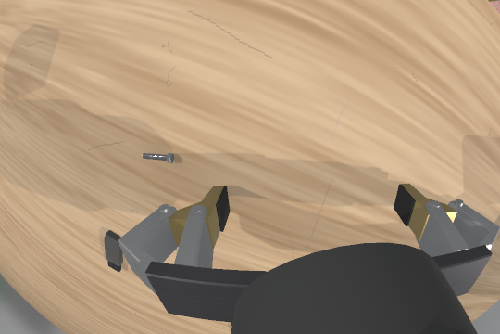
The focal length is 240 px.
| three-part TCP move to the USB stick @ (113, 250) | Left 14 centimeters, then down 5 centimeters, then forward 0 centimeters |
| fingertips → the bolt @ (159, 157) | 8 centimeters |
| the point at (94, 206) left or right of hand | Left |
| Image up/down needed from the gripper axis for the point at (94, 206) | Down |
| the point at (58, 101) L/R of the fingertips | Left |
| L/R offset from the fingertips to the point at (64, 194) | Left 19 centimeters |
